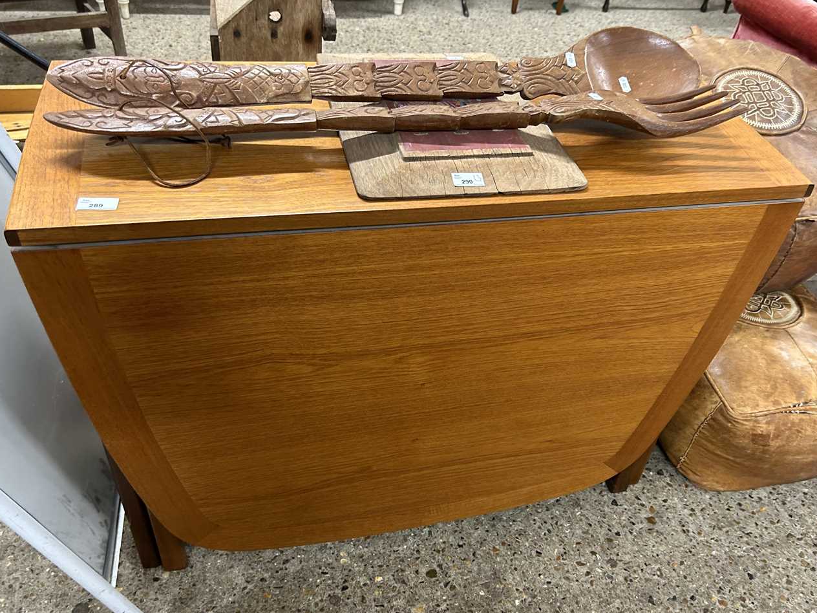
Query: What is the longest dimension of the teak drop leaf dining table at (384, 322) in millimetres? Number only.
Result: 845
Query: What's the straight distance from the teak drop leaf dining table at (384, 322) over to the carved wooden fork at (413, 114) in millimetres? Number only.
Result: 244
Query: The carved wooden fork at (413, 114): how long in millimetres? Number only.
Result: 792
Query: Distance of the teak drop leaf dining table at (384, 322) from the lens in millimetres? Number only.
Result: 1078
